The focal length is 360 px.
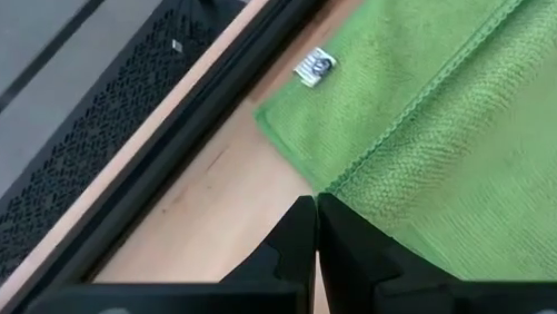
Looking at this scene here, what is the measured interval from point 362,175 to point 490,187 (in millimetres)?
58

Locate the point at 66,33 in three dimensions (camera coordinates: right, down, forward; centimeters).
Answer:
(-90.5, -52.4, 151.3)

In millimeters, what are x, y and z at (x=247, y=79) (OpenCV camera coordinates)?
(-18, -45, 209)

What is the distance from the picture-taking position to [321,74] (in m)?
0.202

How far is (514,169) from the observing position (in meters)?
0.165

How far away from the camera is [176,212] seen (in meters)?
0.202

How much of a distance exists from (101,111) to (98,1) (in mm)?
1214

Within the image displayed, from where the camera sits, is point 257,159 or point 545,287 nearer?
point 545,287

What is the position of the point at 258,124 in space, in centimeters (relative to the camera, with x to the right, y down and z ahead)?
(-1.1, -1.9, 20.4)

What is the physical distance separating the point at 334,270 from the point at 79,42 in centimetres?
170.3

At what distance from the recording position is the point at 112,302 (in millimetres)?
36

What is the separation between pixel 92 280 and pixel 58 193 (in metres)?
0.428

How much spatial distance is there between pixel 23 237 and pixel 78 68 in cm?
109.1

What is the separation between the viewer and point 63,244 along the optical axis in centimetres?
19.5

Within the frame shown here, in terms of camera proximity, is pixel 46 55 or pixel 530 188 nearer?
pixel 530 188

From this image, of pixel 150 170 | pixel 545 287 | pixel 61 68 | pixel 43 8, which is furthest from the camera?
pixel 43 8

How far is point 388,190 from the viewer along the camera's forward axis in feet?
0.555

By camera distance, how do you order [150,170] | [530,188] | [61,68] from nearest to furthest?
[530,188] < [150,170] < [61,68]

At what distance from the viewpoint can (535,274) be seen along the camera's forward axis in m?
0.151

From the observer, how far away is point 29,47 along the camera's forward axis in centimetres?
154.4

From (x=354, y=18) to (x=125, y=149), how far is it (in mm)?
155

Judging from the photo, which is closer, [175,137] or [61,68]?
[175,137]

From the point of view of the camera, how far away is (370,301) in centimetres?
6.0
